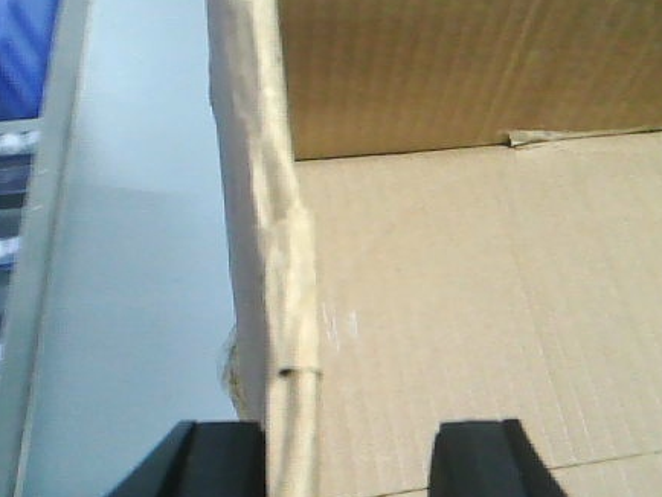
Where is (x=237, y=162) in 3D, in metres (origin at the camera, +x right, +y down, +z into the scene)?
(-0.016, -0.015, 0.133)

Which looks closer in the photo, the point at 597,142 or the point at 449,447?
the point at 449,447

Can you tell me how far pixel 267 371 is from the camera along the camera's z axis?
4.10 inches

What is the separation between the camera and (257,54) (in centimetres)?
12.7

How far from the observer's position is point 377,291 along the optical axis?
33.4 cm

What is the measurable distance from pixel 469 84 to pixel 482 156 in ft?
0.123

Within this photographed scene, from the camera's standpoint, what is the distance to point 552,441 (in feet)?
0.973

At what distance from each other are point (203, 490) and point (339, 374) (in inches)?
9.14

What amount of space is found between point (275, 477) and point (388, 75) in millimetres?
243

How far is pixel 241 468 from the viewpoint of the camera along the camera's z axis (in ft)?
0.318

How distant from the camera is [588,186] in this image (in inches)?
13.40

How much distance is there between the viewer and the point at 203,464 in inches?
3.86

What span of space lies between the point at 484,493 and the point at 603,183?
11.02 inches

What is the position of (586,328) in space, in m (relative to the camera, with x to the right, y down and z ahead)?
(0.105, 0.033, 0.309)

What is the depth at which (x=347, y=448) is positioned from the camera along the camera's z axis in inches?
11.98

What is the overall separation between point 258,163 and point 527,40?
0.720 ft

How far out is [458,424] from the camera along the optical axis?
0.105 metres

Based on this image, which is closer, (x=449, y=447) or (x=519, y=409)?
(x=449, y=447)

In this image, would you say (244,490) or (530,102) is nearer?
(244,490)

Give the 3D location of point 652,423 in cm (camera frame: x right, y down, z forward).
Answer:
(12.6, 6.8, 29.4)

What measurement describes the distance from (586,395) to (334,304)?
0.113 meters
